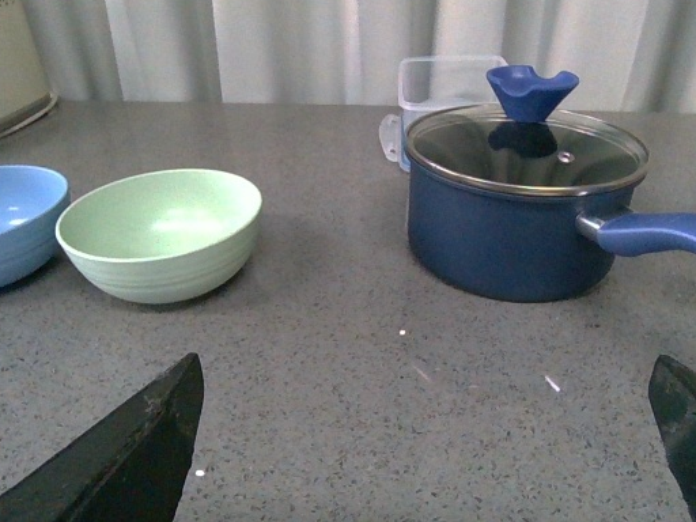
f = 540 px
[INFO] closest between the point at (127, 118) and the point at (48, 473): The point at (48, 473)
[INFO] camera proximity the point at (670, 379) vs the point at (437, 345): The point at (670, 379)
[INFO] shallower of the point at (592, 33) and the point at (532, 235): The point at (532, 235)
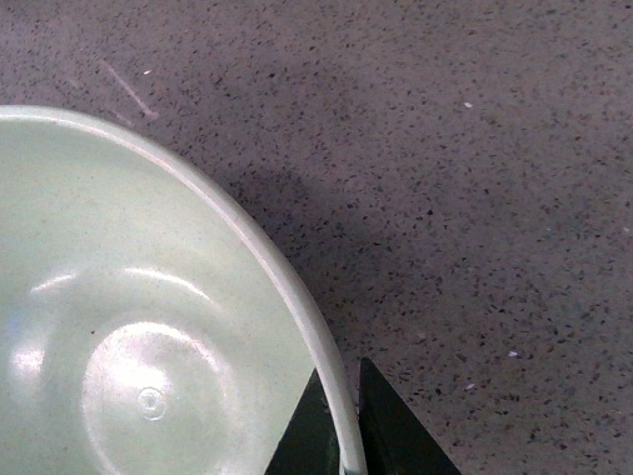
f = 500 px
[INFO] closest between the point at (192, 15) and the point at (578, 81): The point at (578, 81)
[INFO] camera proximity the point at (546, 441) vs the point at (395, 234): The point at (546, 441)
